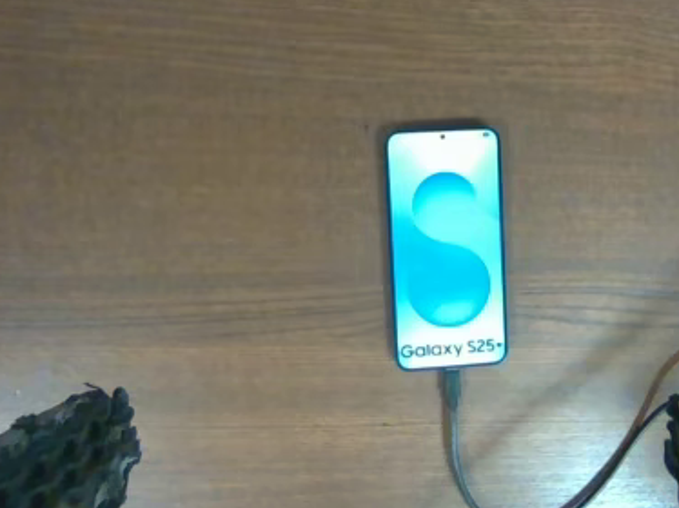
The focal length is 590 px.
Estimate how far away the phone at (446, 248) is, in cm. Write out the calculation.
True size ≈ 15.9 cm
Edges: (442, 128), (451, 368)
Apparent size = √((451 - 442)² + (368 - 128)²) = 240 px
Depth = focal length × true size / apparent size = 590 × 15.9 / 240 = 39.1 cm
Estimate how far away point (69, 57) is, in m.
0.363
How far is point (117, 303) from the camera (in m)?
0.376
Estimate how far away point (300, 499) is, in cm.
39.9
